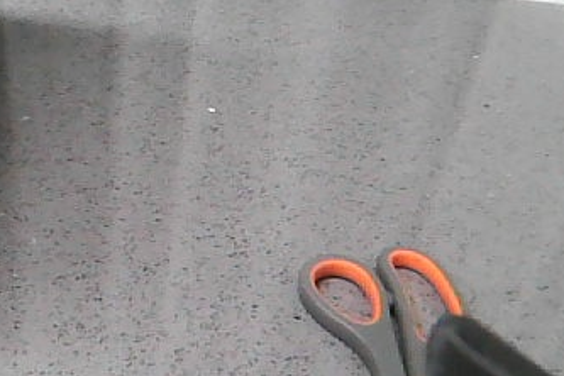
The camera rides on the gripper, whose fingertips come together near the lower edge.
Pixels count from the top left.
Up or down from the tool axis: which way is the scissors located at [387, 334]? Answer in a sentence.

You'd move down.

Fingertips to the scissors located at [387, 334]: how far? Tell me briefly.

About 11 inches.

